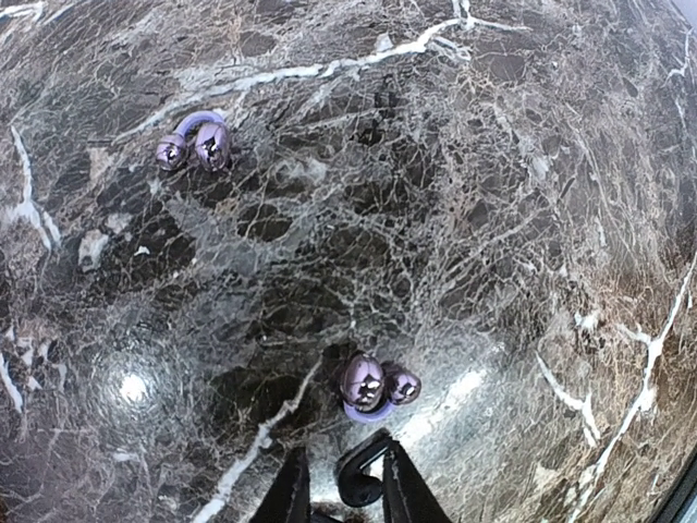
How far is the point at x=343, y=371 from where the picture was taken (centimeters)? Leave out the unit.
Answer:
13.4
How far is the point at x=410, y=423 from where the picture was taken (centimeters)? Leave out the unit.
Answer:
13.5
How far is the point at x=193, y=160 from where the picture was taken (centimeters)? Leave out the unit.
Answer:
13.5
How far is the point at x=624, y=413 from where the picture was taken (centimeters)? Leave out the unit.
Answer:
15.4
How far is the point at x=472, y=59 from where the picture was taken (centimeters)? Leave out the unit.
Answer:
16.3
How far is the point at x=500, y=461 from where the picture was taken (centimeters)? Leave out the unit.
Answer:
13.9
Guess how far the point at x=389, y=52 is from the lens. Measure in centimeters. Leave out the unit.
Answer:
15.5
